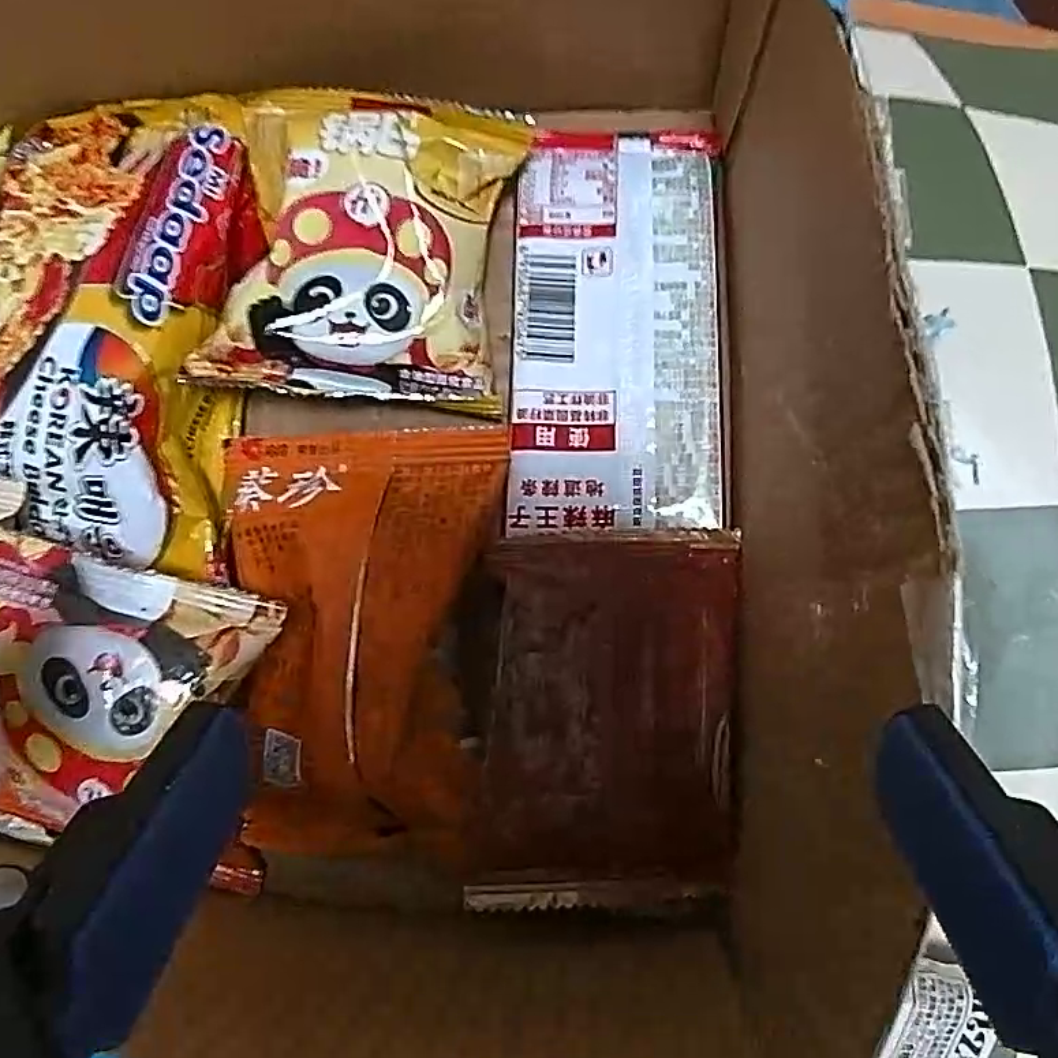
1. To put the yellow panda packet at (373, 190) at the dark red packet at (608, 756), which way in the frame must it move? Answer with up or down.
down
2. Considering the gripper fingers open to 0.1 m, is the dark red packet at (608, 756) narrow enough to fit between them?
yes
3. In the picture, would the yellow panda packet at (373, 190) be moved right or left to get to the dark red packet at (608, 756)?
right
